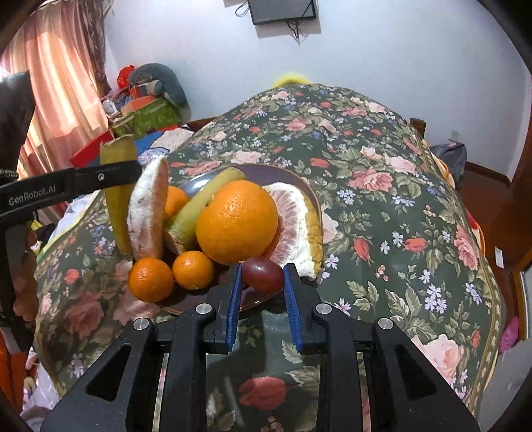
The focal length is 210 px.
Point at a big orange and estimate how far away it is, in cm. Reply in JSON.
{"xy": [237, 225], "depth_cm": 13.1}
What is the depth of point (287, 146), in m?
0.310
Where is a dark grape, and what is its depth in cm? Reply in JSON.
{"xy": [263, 273], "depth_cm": 11.2}
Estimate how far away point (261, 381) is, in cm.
9.9
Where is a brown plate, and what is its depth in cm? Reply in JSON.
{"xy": [261, 174], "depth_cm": 23.9}
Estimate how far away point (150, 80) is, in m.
1.178
